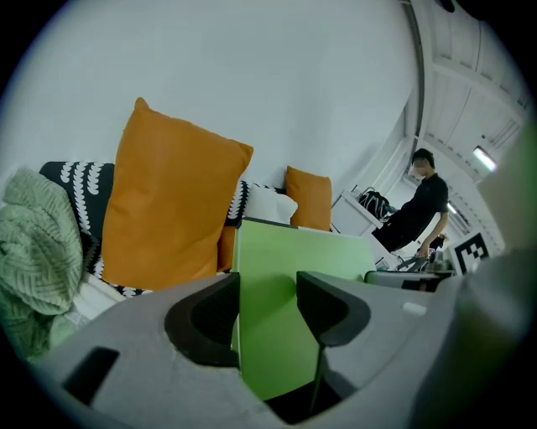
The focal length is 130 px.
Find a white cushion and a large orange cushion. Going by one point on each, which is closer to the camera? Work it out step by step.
White cushion: pixel (265, 204), depth ~ 52.8 cm
Large orange cushion: pixel (178, 173), depth ~ 24.0 cm
Comparison: 24.0 < 52.8
Answer: large orange cushion
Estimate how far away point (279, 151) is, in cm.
54.3
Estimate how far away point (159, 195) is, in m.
0.223
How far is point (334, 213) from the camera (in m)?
1.247
